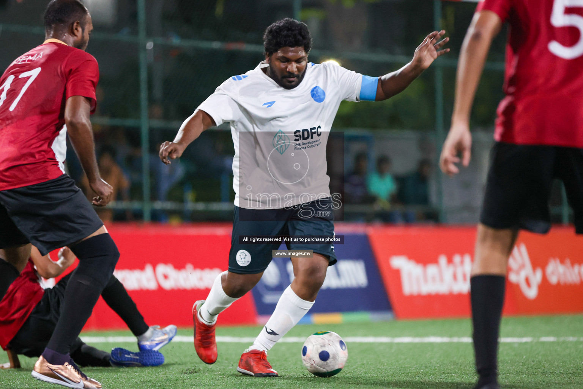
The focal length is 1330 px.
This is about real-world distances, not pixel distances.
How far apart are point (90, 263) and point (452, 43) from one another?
21.0 meters

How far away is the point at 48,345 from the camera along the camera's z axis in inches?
291

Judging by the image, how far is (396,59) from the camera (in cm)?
2431

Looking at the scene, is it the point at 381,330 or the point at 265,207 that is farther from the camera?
the point at 381,330

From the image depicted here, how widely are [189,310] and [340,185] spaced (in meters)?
9.05

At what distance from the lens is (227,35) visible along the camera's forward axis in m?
21.9

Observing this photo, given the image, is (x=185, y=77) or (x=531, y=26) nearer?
(x=531, y=26)

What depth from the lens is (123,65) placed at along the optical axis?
67.0 ft

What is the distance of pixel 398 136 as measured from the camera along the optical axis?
82.6 ft

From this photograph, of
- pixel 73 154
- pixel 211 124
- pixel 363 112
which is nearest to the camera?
pixel 211 124

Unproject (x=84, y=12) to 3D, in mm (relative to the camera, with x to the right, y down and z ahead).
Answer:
(-1284, -1124, 8219)

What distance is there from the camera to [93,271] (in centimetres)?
752

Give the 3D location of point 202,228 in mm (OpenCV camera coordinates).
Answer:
(-1092, 410, 16219)

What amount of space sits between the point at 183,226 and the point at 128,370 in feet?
27.3

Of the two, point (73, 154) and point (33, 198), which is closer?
point (33, 198)

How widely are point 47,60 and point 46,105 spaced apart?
28 cm

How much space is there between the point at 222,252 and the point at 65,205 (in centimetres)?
864

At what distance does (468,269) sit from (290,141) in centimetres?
944

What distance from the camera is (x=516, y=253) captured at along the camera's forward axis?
1803 cm

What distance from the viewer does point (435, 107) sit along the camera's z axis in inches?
1057

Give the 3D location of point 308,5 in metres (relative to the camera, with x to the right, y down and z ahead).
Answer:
(0.41, -4.73, 33.16)

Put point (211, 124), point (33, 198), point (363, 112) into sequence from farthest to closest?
point (363, 112), point (211, 124), point (33, 198)

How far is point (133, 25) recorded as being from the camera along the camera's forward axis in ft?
68.0
